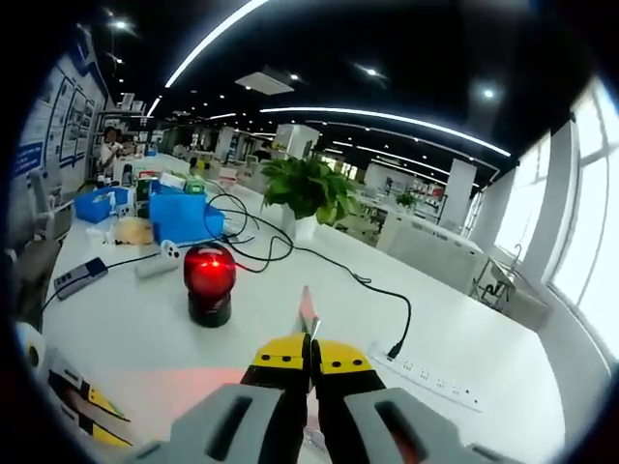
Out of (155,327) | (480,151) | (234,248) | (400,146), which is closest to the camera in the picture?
(155,327)

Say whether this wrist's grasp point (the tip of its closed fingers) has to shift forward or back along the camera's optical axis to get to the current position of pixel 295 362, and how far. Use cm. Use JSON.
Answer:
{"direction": "back", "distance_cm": 5.4}

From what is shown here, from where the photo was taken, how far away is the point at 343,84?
283.9 centimetres

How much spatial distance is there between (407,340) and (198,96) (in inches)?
269.36

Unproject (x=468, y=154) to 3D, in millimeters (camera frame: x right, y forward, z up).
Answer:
(3527, 3621, 2007)

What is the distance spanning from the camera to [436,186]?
4554 mm

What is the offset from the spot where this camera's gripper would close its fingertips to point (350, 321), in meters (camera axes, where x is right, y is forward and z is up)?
(0.055, 0.290, -0.126)

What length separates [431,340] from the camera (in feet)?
1.301

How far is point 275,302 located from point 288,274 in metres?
0.129

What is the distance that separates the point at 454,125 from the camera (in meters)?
2.692

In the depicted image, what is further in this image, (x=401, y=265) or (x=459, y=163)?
(x=459, y=163)

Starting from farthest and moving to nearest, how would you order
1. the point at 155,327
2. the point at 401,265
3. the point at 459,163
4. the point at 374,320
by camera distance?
the point at 459,163, the point at 401,265, the point at 374,320, the point at 155,327

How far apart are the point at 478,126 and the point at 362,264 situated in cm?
357.2

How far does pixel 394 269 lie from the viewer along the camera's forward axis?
0.762 m

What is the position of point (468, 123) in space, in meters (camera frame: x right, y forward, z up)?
(2.524, 2.379, 1.963)

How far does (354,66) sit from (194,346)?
11.261 feet

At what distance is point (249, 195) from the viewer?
1.243 m

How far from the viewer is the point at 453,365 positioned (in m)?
0.317

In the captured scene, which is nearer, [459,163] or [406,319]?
[406,319]

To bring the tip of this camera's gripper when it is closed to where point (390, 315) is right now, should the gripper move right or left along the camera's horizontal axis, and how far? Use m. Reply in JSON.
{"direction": "right", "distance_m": 0.165}

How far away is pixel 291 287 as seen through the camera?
48.2 centimetres

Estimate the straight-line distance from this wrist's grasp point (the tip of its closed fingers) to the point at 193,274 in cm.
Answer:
23.4

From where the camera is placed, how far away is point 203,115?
17.172 feet

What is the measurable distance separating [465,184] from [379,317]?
516.9cm

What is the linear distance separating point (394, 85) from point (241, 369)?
141.51 inches

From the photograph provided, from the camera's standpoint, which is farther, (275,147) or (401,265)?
(275,147)

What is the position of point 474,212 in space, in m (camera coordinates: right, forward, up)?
(4.244, 4.443, 0.724)
